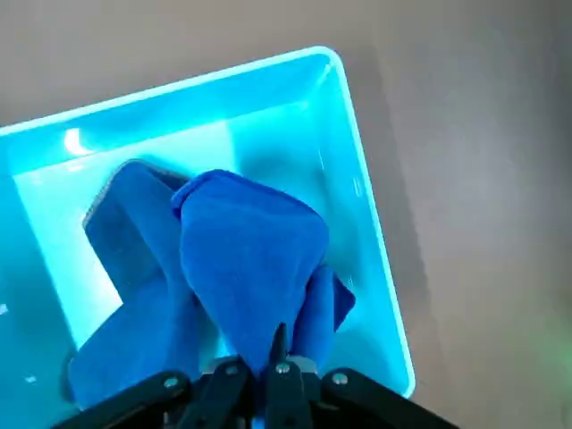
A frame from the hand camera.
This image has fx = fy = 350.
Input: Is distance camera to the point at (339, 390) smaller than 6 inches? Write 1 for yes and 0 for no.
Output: 1
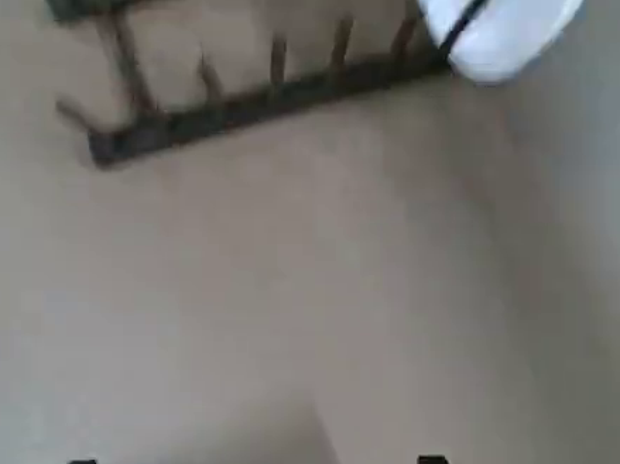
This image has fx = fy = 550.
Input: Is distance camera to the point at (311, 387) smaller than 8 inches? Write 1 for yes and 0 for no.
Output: 0
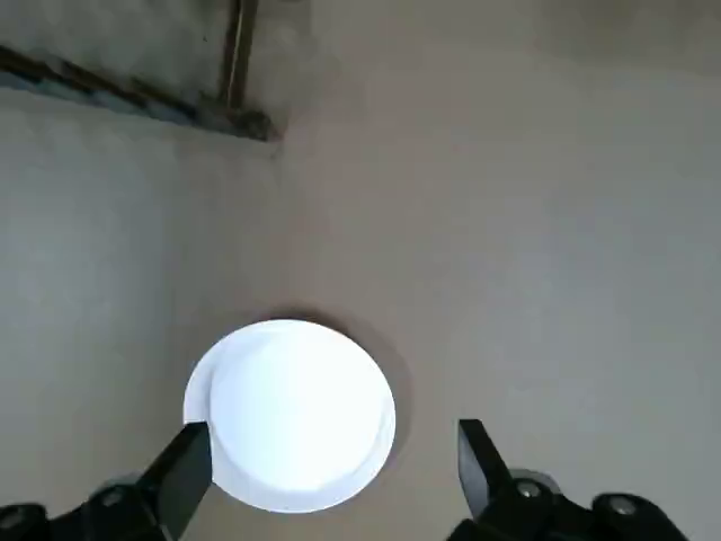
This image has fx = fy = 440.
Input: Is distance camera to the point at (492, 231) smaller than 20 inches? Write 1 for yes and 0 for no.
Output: 1
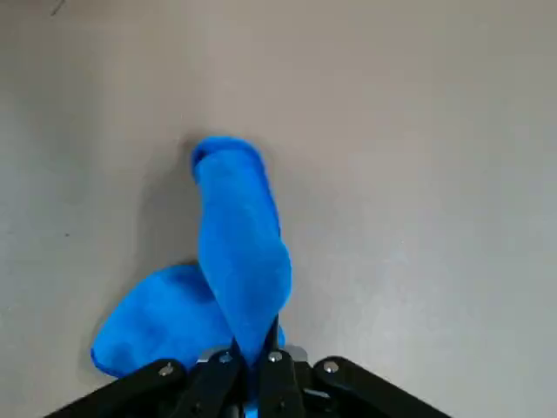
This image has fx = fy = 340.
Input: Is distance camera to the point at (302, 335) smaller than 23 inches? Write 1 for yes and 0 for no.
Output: 1
